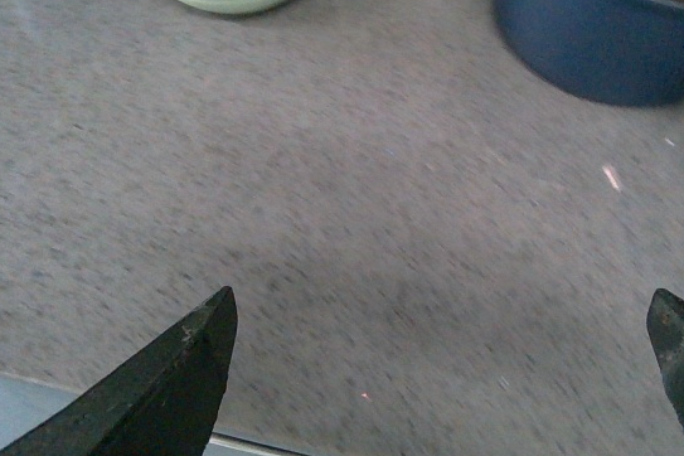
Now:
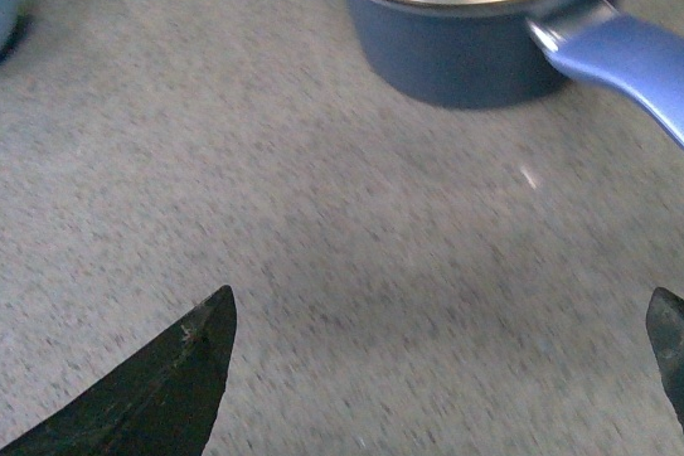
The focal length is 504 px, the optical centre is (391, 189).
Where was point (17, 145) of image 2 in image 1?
[108, 38]
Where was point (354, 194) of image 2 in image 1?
[491, 156]
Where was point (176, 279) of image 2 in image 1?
[303, 203]
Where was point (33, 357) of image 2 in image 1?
[132, 257]
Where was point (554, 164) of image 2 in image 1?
[677, 164]
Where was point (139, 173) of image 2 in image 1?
[256, 93]
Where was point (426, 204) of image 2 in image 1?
[561, 177]
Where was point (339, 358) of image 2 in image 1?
[481, 304]
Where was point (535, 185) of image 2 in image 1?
[661, 179]
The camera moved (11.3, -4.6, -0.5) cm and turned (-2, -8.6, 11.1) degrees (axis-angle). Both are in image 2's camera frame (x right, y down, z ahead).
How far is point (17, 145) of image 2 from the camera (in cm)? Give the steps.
Same point in image 1: (108, 38)
Lens distortion: small
Corrected for the turn = (108, 38) rotated by (2, 8.6, -11.1) degrees = (175, 77)
Shift in x = 175 - 17 = 158 px
Pixels from centre = 175 - 391 = -216 px
Depth = (focal length * move right - pixels from centre * move ahead) / shift = (504 * 11.3 - (-216) * (-0.5)) / 158 = (5695.2 - 108) / 158 = 5587.2 / 158 = 35.4 cm
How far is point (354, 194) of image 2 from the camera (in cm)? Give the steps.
Same point in image 1: (491, 156)
Lens distortion: small
Corrected for the turn = (491, 156) rotated by (2, 8.6, -11.1) degrees = (562, 110)
Shift in x = 562 - 354 = 208 px
Pixels from centre = 562 - 391 = 171 px
Depth = (focal length * move right - pixels from centre * move ahead) / shift = (504 * 11.3 - 171 * (-0.5)) / 208 = (5695.2 - (-85.5)) / 208 = 5780.7 / 208 = 27.8 cm
